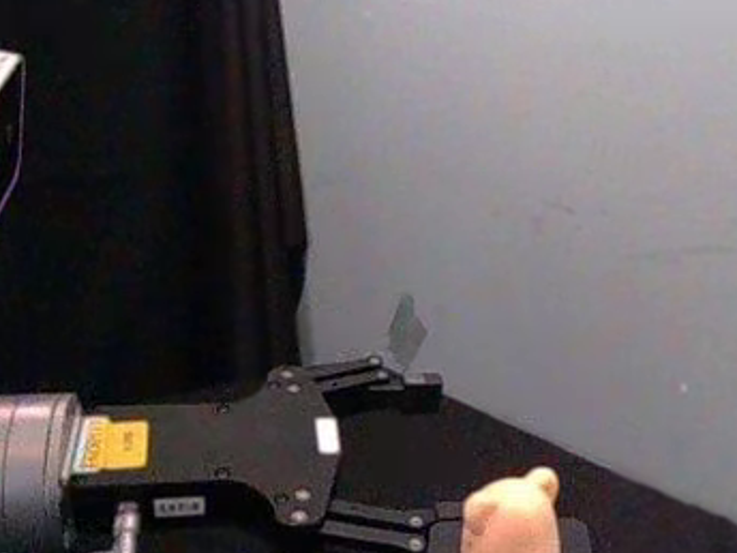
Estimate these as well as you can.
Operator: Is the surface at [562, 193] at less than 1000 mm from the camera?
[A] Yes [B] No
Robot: A
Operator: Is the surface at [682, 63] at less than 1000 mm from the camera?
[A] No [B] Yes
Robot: B
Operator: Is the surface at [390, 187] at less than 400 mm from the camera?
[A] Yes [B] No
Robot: B
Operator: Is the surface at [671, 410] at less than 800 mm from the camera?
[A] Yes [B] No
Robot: A
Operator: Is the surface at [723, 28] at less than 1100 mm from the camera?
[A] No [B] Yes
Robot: B
